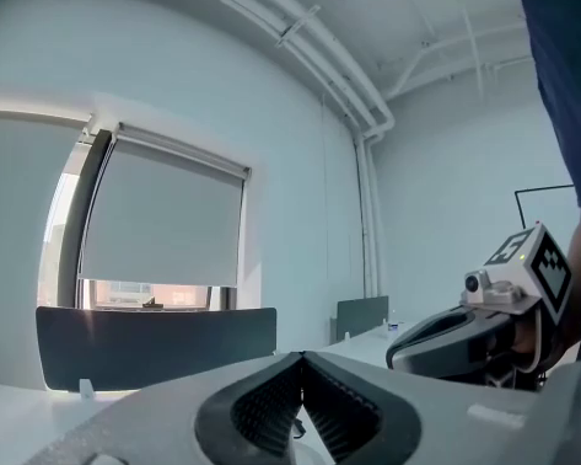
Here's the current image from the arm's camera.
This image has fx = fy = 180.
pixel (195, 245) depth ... 84 cm
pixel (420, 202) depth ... 151 cm
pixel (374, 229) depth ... 160 cm
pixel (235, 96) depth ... 95 cm
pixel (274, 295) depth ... 84 cm
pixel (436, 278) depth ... 127 cm
